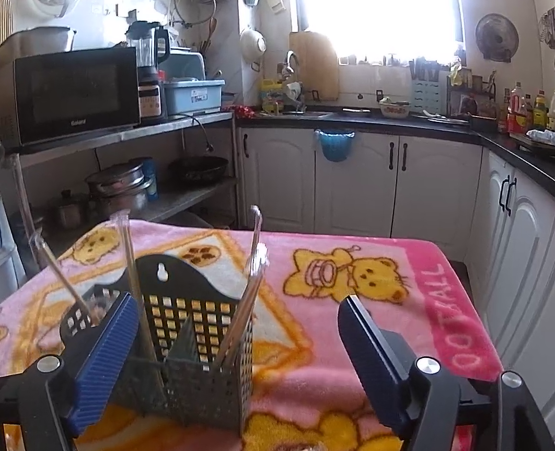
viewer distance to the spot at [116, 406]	0.281 metres
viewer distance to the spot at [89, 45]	1.090 metres
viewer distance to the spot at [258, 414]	0.293 metres
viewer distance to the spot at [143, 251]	0.626 metres
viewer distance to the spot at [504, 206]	0.917 metres
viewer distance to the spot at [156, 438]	0.253 metres
